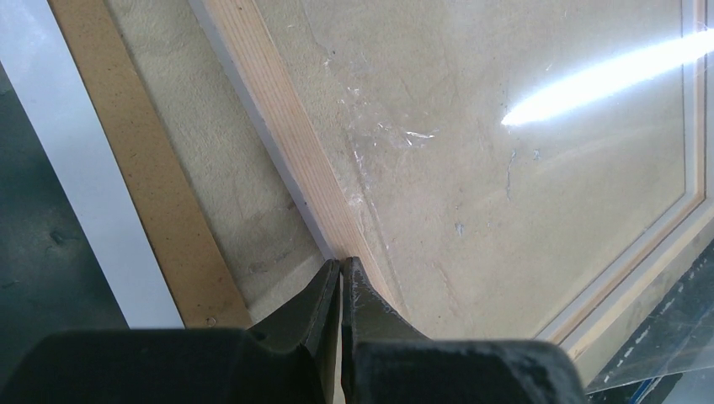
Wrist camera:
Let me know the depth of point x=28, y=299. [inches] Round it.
It's 5 in away.
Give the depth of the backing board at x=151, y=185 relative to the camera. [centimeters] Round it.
About 12 cm.
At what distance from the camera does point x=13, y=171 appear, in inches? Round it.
The depth is 4 in.
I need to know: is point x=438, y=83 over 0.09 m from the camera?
yep
